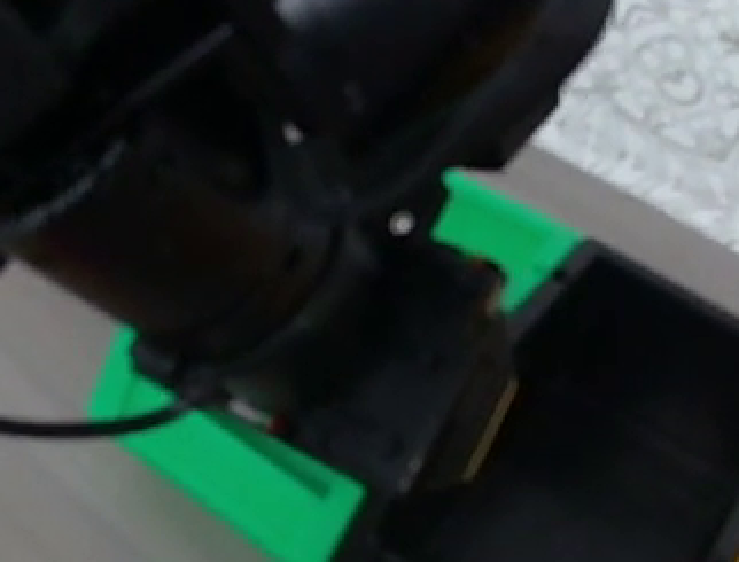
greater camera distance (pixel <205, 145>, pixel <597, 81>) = pixel <597, 81>
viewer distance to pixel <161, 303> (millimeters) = 191
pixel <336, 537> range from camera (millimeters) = 319
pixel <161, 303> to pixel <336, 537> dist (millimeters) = 156
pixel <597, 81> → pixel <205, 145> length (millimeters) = 465
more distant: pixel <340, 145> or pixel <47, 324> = pixel <47, 324>
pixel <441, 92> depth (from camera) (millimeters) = 170
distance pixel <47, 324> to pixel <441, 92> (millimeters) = 332
